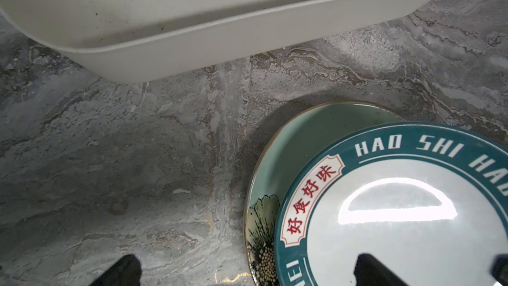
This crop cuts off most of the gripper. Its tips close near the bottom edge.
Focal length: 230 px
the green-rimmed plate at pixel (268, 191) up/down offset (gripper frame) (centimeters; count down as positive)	3.5
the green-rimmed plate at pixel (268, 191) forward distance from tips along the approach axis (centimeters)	9.3
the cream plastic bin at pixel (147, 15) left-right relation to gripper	left
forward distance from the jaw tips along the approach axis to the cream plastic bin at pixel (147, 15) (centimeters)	17.0
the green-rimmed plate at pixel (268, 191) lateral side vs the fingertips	right
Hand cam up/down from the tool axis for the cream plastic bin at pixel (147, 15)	up
